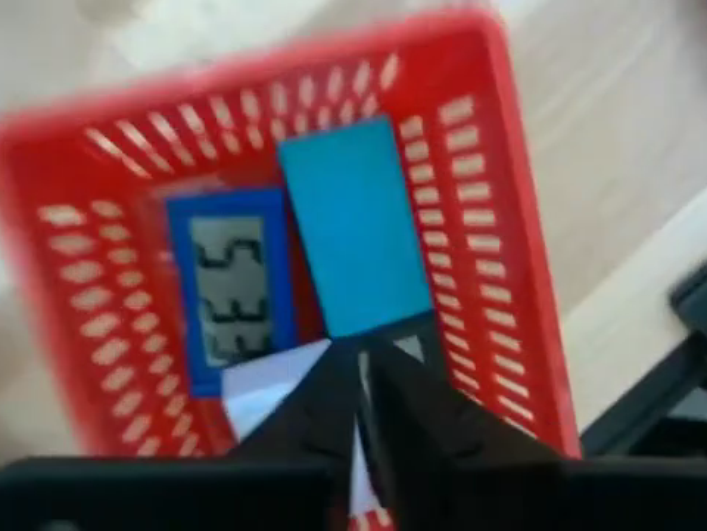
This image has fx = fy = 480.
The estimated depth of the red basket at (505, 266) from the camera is 12.5 cm.
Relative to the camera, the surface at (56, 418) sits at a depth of 15.6 cm.
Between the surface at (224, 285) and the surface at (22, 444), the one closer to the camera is the surface at (224, 285).
